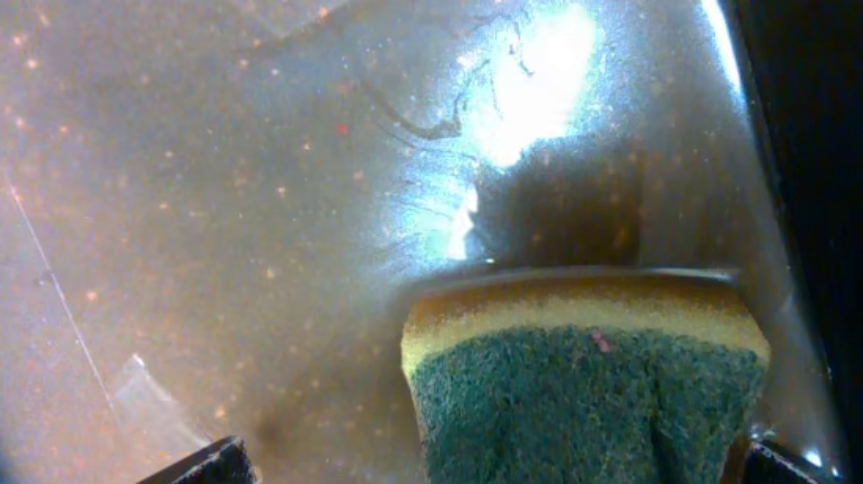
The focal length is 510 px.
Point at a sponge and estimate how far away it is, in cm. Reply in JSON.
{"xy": [583, 376], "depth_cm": 7.0}
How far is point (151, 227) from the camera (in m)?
0.10
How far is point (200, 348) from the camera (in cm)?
10.4
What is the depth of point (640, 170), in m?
0.09
